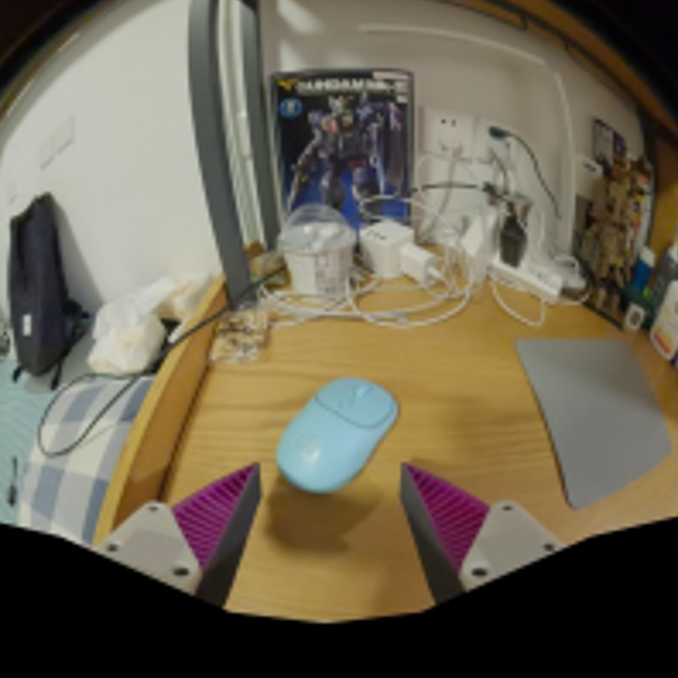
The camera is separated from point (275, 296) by 0.376 meters.
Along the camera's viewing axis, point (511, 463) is 0.203 meters out.
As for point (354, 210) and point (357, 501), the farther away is point (354, 210).
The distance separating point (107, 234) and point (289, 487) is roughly 0.691 meters.
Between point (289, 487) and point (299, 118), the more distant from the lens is point (299, 118).
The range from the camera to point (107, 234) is 0.510 meters.
